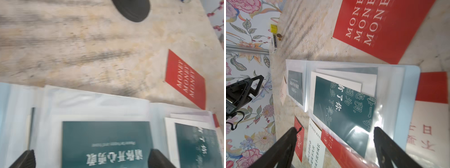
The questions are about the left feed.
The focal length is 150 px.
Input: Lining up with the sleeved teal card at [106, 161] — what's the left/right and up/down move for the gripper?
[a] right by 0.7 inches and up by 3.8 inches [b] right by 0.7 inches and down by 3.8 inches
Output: b
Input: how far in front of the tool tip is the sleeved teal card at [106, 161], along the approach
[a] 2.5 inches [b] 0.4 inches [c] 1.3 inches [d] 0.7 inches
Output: a
